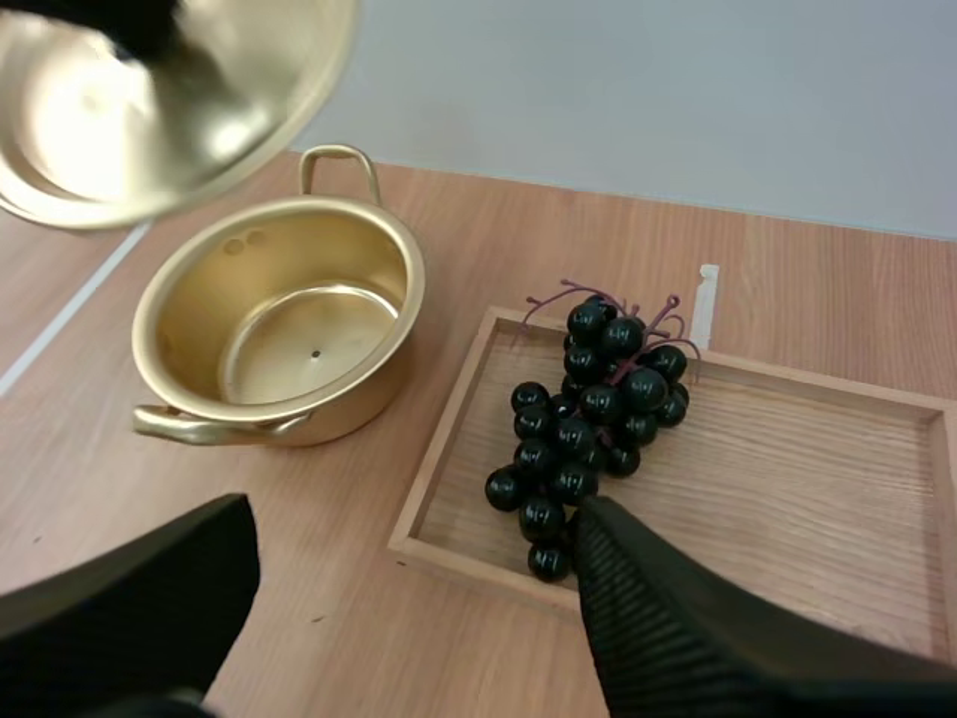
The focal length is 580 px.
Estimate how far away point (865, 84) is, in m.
0.326
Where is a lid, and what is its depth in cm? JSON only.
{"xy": [114, 138], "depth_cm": 21.4}
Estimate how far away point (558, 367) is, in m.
0.351
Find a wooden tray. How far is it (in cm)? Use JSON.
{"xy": [805, 485], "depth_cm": 29.6}
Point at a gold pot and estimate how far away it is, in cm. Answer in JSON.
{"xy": [274, 322], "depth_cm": 39.2}
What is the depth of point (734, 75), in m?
0.344
